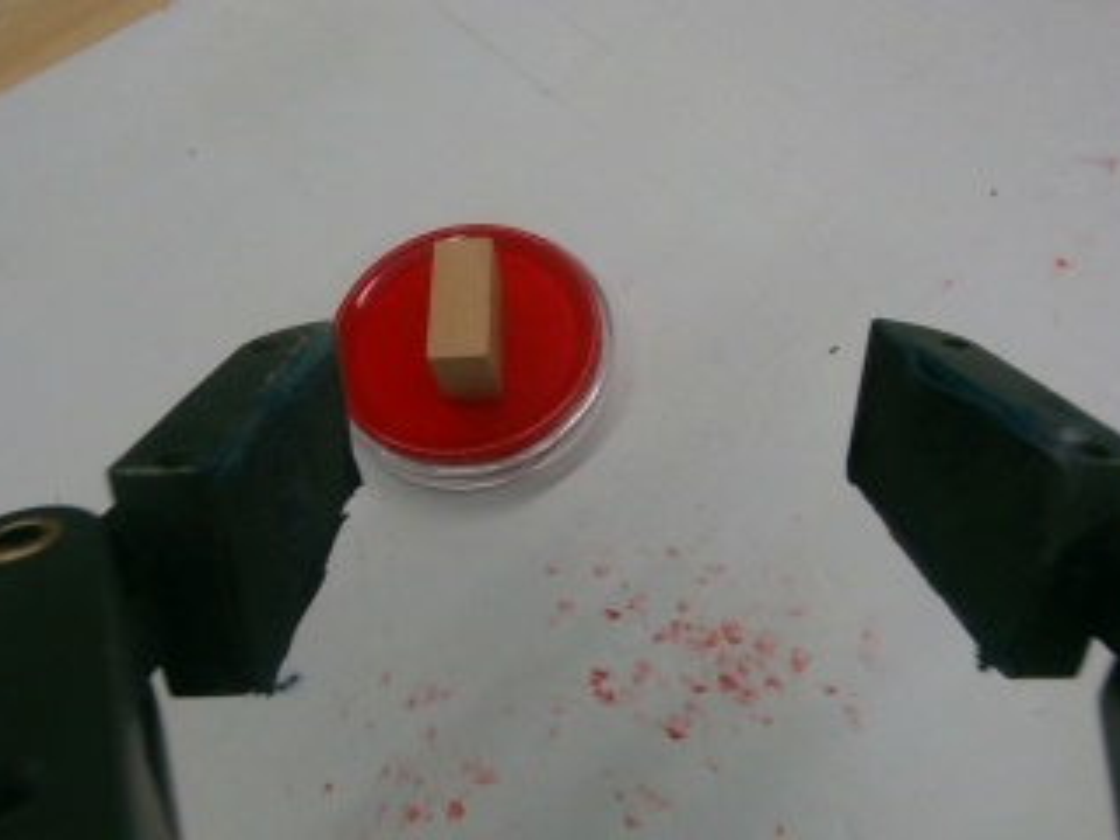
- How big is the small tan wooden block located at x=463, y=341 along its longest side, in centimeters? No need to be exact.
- 4 cm
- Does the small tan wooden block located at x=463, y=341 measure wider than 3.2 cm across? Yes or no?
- No
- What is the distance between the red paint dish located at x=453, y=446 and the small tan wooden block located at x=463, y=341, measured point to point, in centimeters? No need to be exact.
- 3 cm
